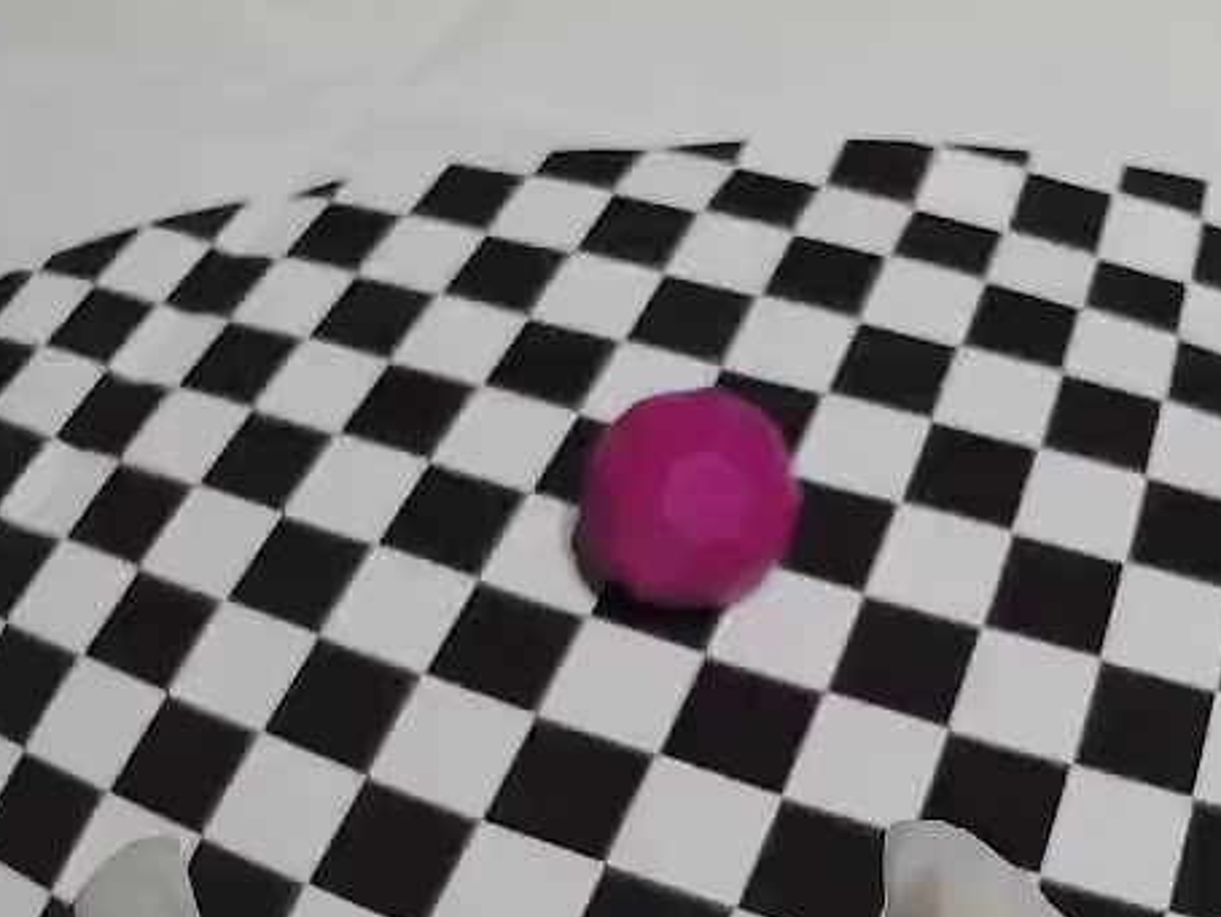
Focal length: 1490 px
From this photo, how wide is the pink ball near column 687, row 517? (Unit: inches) 1.3
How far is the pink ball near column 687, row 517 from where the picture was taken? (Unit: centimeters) 21.7
